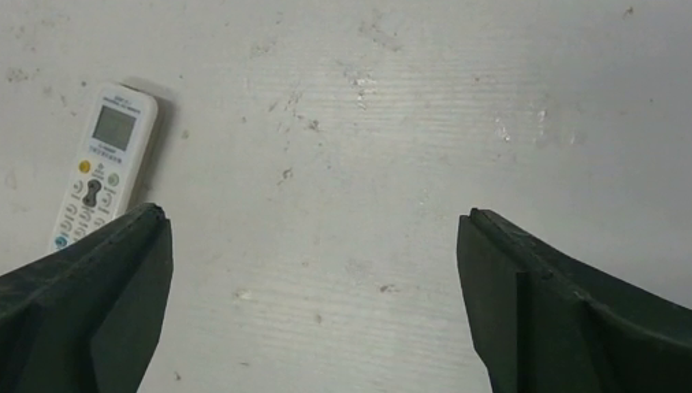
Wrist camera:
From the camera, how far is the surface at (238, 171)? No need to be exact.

376 mm

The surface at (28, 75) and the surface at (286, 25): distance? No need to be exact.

212 mm

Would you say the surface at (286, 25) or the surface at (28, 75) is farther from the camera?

The surface at (28, 75)

